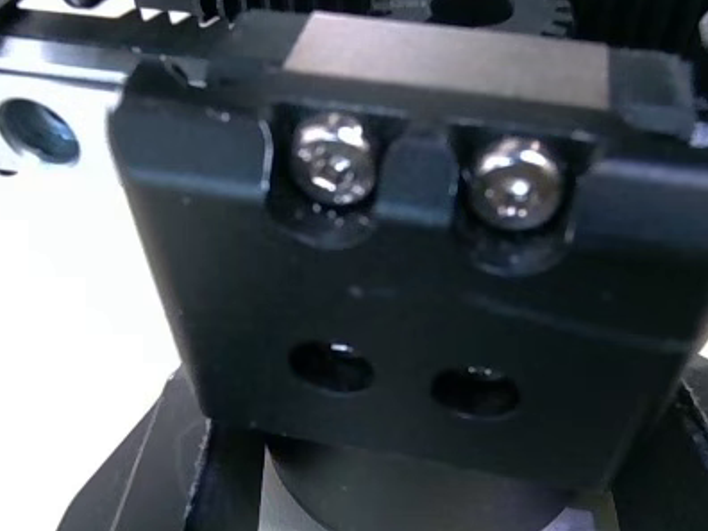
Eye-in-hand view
> The spot at column 471, row 349 is it farther from camera than the spot at column 556, row 494? (Y/N)
N.
> Find the distance between the spot at column 657, row 526 and the camera. Answer in a sentence.
Relative to the camera, the spot at column 657, row 526 sits at a depth of 6.9 cm.
> What is the direct line distance between the spot at column 664, row 469 and the spot at column 657, row 526? Answer in a sentence.
A string stretched from the spot at column 664, row 469 to the spot at column 657, row 526 would measure 0.6 cm.
> Guess how far the spot at column 338, row 476 is from the lens. Answer in a sentence.
In this image, the depth of the spot at column 338, row 476 is roughly 7.2 cm.
> Along the viewing direction, how far away is the spot at column 621, row 401? Answer in a sentence.
The z-distance from the camera to the spot at column 621, row 401 is 5.0 cm.
> What's the length of the vector from the spot at column 338, row 476 to the spot at column 556, row 494? Answer in a sentence.
The vector from the spot at column 338, row 476 to the spot at column 556, row 494 has a length of 2.4 cm.
> Checking: how far is the spot at column 70, row 25 from my camera right now? Answer in a sentence.
The camera depth at the spot at column 70, row 25 is 6.3 cm.
